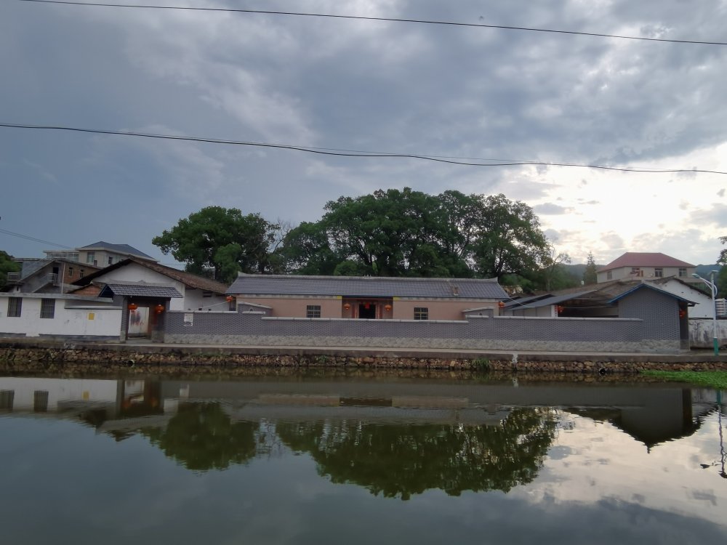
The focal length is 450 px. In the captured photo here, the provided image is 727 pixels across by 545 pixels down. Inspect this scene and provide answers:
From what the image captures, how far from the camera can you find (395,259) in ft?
104

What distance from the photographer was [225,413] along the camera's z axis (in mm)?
8820

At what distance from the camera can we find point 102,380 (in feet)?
42.7

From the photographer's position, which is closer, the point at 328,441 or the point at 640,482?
the point at 640,482

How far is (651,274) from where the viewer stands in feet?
148

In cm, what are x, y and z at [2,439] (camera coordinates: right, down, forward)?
(-554, 257, 684)

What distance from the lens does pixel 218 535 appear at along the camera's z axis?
414 cm

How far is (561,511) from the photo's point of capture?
483 cm

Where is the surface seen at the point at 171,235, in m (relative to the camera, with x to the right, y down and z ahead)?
(-15.65, -2.99, 36.28)

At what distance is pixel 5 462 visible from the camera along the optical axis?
584 cm

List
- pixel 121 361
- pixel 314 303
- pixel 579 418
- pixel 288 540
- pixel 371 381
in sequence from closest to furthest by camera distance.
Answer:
pixel 288 540 < pixel 579 418 < pixel 371 381 < pixel 121 361 < pixel 314 303

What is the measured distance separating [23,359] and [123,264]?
6997 millimetres

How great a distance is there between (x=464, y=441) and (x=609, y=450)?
2.21 metres

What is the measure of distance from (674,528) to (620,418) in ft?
16.4

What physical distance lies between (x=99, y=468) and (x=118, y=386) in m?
7.03

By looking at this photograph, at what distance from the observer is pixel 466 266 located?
31.5 metres

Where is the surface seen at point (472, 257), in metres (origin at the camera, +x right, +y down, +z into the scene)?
(8.02, -1.10, 32.91)

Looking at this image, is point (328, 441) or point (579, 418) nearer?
point (328, 441)

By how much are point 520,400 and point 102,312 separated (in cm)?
1649

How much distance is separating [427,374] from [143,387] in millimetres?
8746

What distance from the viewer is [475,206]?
34156mm

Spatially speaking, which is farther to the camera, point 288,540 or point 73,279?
point 73,279

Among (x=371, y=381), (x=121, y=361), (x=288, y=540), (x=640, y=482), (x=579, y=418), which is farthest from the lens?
(x=121, y=361)
